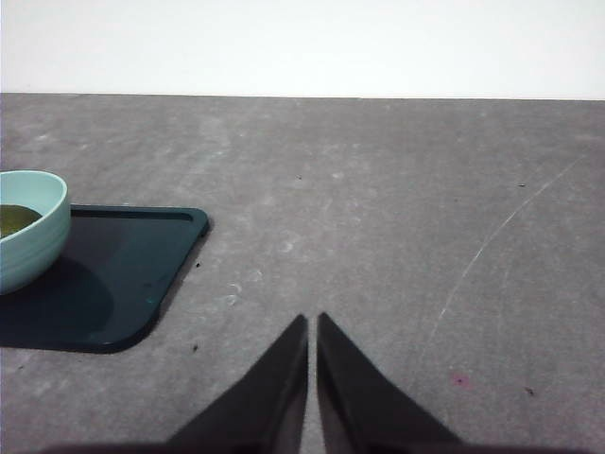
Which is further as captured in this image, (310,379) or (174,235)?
(174,235)

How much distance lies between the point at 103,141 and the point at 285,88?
0.287 m

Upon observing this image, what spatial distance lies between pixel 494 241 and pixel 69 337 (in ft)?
1.049

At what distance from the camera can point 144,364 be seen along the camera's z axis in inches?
10.15

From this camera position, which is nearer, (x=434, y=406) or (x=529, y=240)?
(x=434, y=406)

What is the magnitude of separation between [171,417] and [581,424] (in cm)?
21.3

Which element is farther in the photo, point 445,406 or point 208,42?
point 208,42

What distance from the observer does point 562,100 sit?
25.32 inches

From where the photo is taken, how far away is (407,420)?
0.072 m

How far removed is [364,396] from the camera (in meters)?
0.079

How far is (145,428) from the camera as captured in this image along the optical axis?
0.223m

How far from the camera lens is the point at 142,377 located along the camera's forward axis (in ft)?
0.820

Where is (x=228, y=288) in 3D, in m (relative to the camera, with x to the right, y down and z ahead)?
(-0.060, 0.046, 0.312)

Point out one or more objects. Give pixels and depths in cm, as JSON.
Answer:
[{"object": "tray", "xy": [114, 274], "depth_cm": 32.4}]

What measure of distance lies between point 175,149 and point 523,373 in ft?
1.458

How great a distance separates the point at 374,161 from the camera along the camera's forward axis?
48.8cm

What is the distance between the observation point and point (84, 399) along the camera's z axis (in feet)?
0.783

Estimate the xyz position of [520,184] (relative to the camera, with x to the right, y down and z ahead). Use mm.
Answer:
(211, -41, 430)
